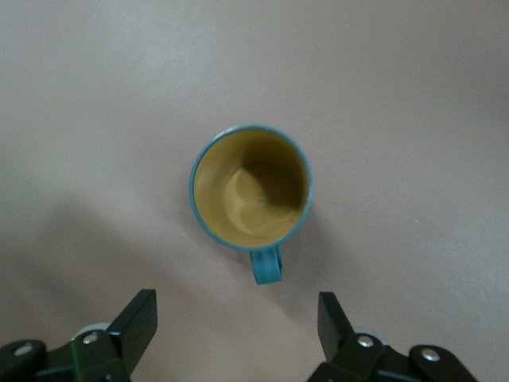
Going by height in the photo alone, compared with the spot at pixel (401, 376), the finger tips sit higher.
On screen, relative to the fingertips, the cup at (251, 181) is higher.
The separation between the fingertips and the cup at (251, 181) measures 15 centimeters.
